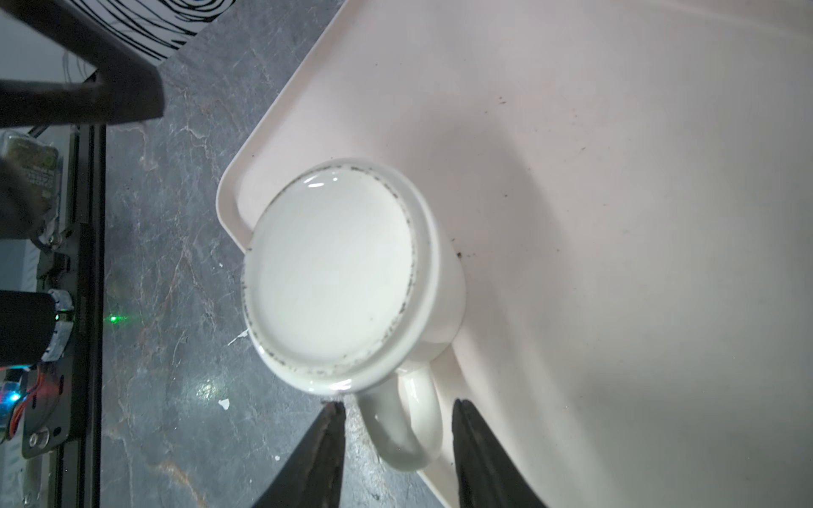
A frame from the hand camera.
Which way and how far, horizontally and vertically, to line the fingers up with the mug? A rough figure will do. 13 mm left, then 35 mm up.
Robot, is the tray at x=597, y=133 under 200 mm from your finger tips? Yep.
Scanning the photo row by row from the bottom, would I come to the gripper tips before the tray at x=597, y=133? Yep.
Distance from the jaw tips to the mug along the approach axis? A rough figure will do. 19 mm.
